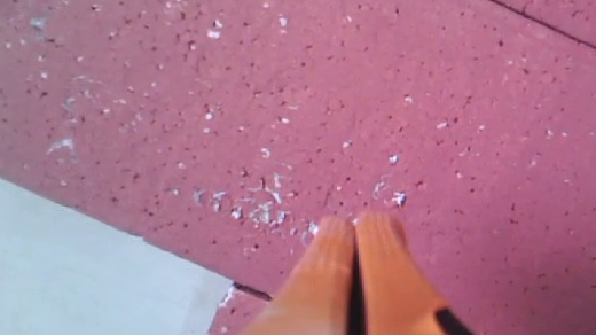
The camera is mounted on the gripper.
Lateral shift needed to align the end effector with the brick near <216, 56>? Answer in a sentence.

I'd say 0.046 m left.

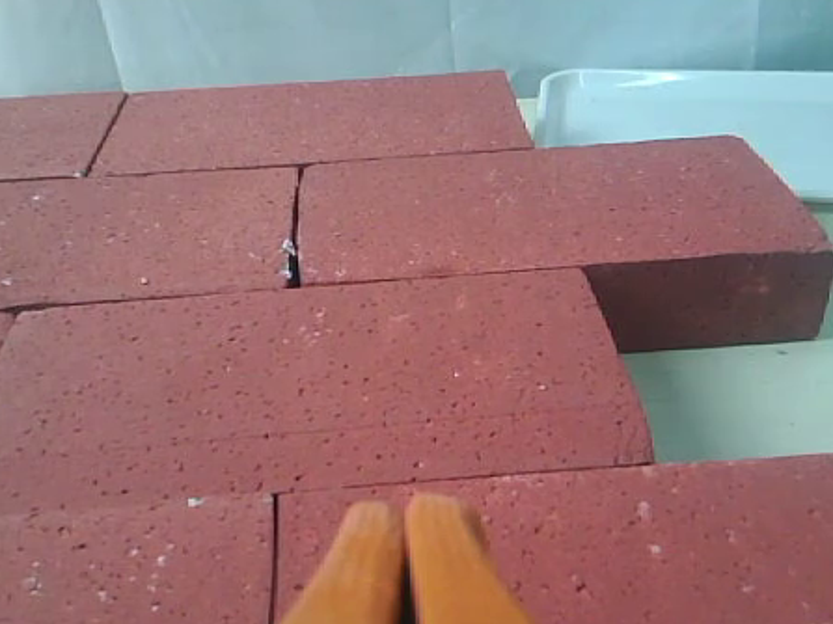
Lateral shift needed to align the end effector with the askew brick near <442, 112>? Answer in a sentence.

I'd say 0.023 m right.

